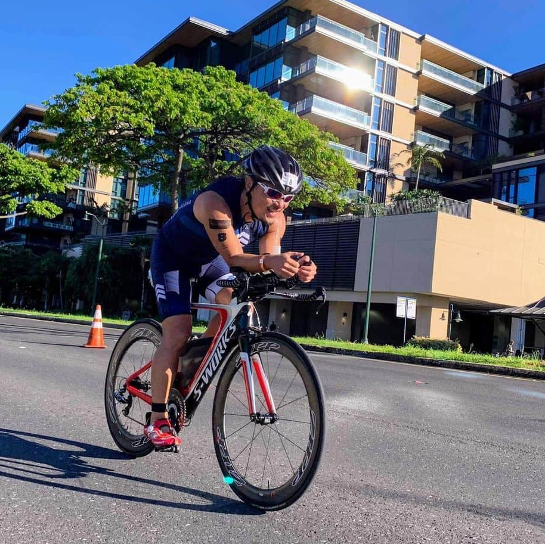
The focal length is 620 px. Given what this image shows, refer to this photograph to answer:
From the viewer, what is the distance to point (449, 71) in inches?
2129

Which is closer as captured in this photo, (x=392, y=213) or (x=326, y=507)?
(x=326, y=507)

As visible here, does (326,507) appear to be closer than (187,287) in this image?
Yes

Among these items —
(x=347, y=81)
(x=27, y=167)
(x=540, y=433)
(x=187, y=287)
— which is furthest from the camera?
(x=347, y=81)

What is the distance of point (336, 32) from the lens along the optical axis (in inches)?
1847

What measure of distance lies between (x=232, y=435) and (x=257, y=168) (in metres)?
1.29

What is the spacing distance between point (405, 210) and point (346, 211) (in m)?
9.21

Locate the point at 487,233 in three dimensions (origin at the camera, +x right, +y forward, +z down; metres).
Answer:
(12.44, 35.49, -2.21)

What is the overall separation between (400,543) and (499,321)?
39137mm

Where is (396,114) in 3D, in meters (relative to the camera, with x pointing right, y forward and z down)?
(10.16, 50.60, -12.91)

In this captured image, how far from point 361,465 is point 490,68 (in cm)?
5887

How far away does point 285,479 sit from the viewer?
2.71 metres

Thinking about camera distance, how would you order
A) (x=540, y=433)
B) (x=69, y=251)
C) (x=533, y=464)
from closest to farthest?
(x=533, y=464) < (x=540, y=433) < (x=69, y=251)

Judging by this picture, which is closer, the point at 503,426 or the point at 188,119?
the point at 503,426

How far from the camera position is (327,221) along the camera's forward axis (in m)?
38.1

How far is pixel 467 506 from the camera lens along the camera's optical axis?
9.82 ft

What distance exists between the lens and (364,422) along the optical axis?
536cm

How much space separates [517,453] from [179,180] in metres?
25.2

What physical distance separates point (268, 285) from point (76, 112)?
21.2 m

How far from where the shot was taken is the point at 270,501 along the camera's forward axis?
8.84 ft

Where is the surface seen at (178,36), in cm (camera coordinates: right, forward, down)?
(-824, 5458, -2068)

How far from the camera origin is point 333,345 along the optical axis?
19.2m

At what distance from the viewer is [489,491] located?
3.30m
